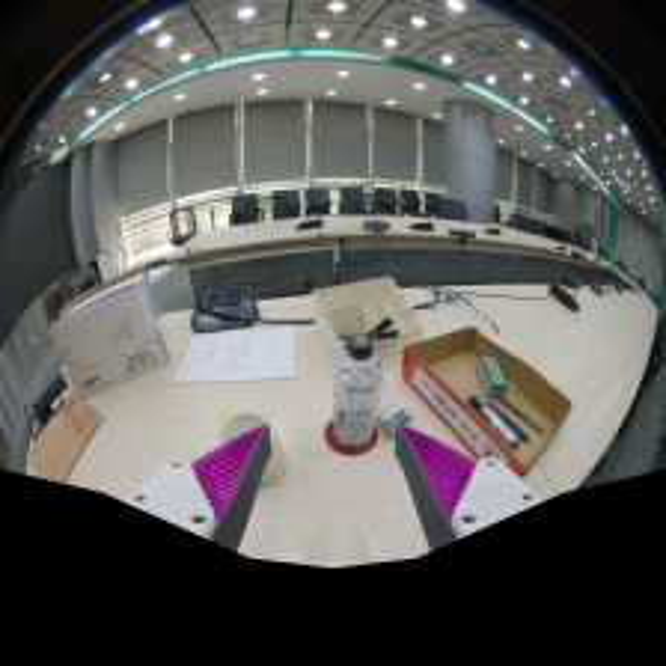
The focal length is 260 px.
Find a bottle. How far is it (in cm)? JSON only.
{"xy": [358, 376], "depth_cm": 31.0}
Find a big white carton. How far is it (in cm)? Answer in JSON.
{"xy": [123, 325], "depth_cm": 44.8}
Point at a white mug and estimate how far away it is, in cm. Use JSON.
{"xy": [239, 423], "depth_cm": 34.5}
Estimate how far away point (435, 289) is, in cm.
89.4
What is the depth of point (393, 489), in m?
0.327
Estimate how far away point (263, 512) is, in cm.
29.2
